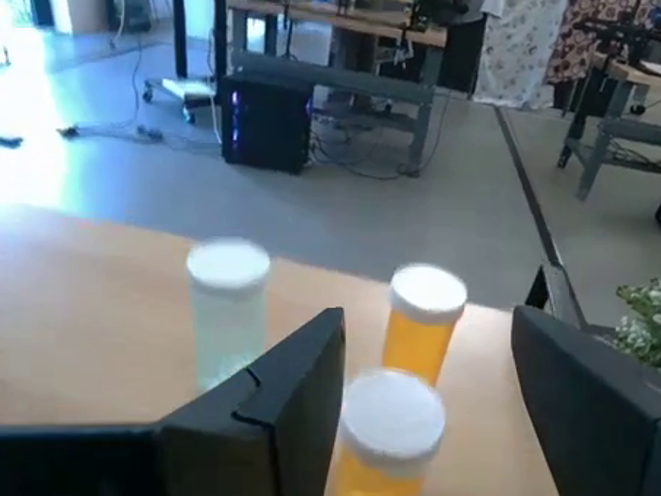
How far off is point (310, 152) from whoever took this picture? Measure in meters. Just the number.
3.081
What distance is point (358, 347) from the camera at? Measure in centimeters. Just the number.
21.9
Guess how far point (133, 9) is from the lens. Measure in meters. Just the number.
4.665
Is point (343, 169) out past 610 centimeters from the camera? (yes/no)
No
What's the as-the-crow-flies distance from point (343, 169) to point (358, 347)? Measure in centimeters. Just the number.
273.5
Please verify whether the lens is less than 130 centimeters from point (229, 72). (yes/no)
No
